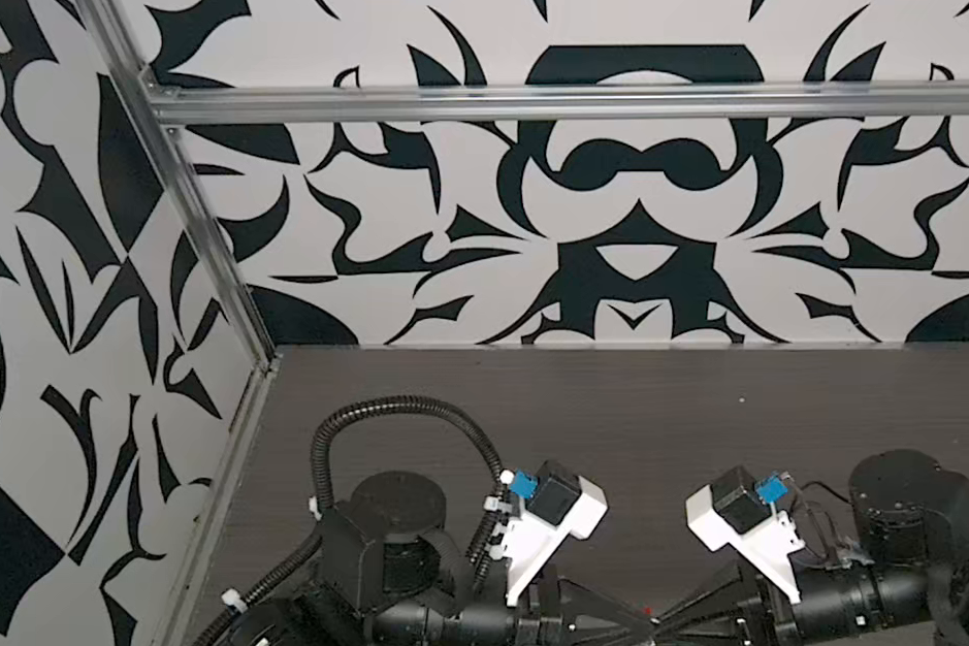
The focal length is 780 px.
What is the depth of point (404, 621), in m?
0.503
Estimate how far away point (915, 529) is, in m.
0.465
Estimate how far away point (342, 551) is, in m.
0.447
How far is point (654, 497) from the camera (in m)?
0.518
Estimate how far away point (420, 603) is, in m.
0.504
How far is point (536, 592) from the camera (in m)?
0.513
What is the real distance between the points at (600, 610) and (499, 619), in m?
0.069
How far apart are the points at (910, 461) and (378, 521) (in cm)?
32.2
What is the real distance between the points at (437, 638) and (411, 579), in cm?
5.6
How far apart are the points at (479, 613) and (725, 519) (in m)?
0.171
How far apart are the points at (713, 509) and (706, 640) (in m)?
0.117
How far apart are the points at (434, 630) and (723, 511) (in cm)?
20.1
